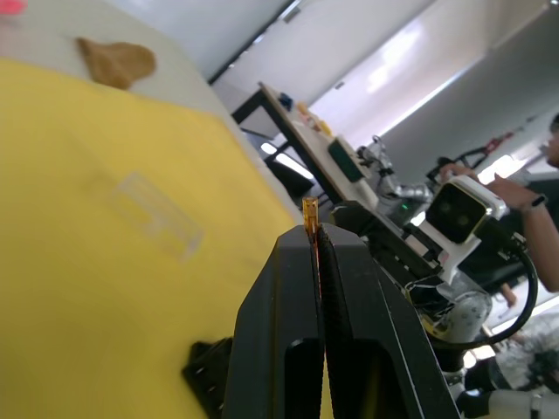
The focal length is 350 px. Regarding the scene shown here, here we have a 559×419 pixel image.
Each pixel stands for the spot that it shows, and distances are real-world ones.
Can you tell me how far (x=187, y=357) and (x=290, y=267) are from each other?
233 mm

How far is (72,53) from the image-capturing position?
1.493 feet

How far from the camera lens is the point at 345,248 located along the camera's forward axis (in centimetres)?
7.8

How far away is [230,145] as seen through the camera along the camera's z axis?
0.702 meters

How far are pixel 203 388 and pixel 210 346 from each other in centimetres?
3.6

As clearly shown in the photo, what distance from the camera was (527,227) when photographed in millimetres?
986

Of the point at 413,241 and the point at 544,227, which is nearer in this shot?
the point at 413,241

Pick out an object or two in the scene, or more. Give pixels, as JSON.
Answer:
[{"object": "clear cover", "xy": [157, 215]}]

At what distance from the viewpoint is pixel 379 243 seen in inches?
10.76

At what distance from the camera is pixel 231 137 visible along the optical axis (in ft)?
2.440

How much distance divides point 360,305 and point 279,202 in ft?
2.138

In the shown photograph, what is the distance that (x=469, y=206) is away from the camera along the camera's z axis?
0.269 metres

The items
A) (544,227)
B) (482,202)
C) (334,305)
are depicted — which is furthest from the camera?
(544,227)

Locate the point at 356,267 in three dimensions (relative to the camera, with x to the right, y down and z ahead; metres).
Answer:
(0.016, 0.011, 0.072)

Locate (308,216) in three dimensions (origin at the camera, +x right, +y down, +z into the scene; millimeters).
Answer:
(8, 1, 100)

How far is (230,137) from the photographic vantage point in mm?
738

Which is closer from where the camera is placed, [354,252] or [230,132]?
[354,252]
